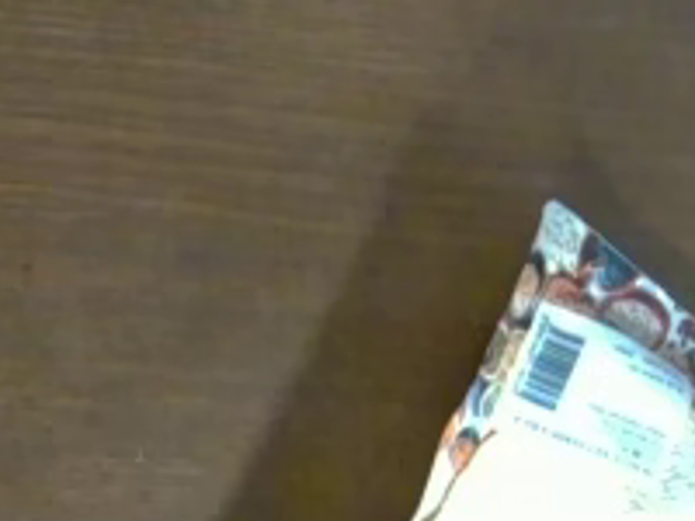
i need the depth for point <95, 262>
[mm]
330 mm.
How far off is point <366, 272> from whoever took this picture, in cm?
35.7 cm.
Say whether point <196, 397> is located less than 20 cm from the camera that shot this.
Nope.
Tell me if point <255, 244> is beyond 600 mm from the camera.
Nope.
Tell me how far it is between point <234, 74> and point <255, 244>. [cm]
5.2 cm.
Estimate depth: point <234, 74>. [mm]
348 mm.
